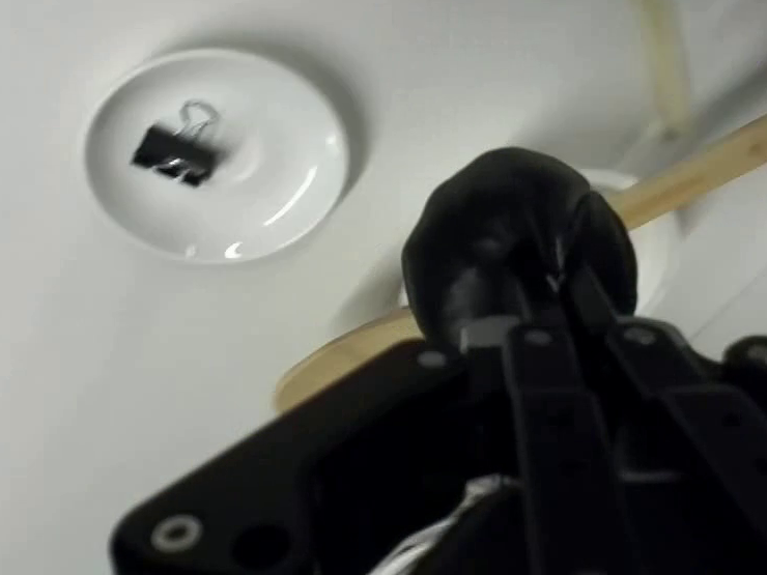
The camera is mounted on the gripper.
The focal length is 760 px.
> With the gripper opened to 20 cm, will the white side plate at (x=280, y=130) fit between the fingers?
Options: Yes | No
Yes
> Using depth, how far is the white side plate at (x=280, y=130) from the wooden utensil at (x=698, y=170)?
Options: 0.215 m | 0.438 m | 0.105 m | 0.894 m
0.215 m
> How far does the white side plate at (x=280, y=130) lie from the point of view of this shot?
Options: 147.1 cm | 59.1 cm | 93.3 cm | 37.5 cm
37.5 cm
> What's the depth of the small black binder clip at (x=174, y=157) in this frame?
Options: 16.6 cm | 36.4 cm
36.4 cm
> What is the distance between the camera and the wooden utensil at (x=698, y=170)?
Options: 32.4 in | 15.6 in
15.6 in
